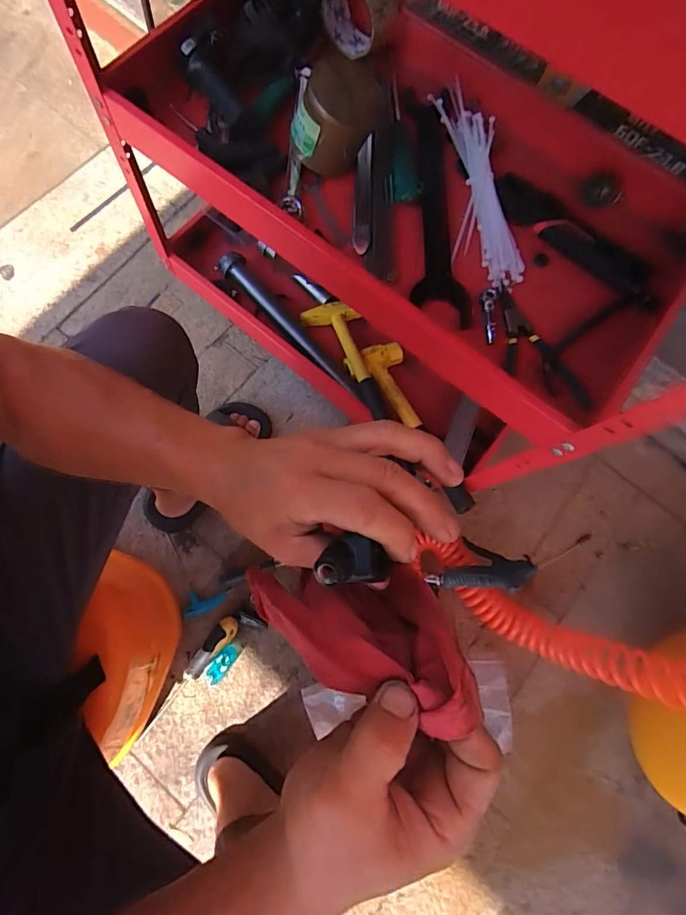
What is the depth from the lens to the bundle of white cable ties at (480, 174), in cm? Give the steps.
Edge pixels: (453, 82), (496, 289)
Real size across the line of sight ≈ 25.8 cm
Size in the image = sqrt((496 - 453)^2 + (289 - 82)^2) = 211 px
Focal length ≈ 470 px
Distance = focal length * real size / size in the image = 470 * 25.8 / 211 = 57.5 cm
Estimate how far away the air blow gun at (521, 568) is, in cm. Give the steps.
Edge pixels: (424, 579), (591, 535)
Real size across the line of sight ≈ 27.5 cm
Size in the image = sqrt((591 - 424)^2 + (579 - 535)^2) = 173 px
Distance = focal length * real size / size in the image = 470 * 27.5 / 173 = 74.7 cm
